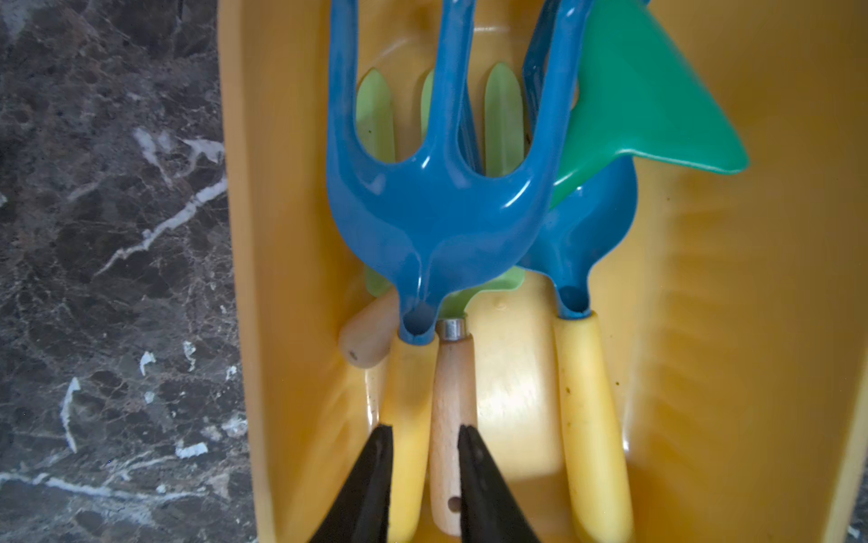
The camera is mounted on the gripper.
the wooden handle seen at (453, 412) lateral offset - 12 mm right
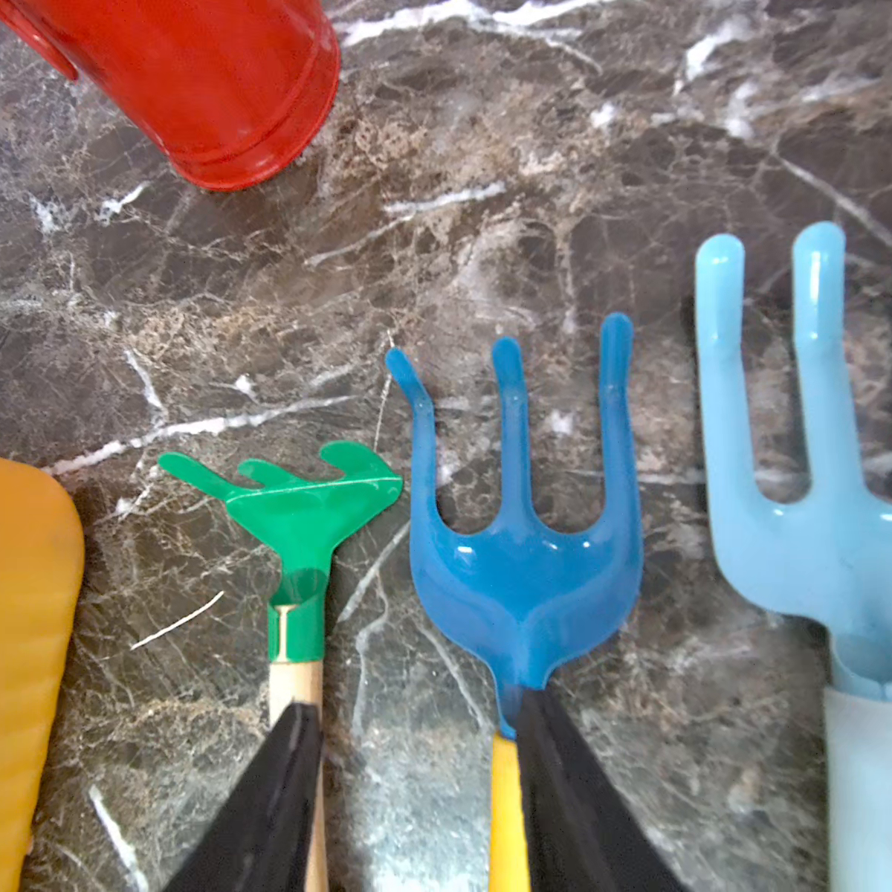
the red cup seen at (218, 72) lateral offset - 73 mm left
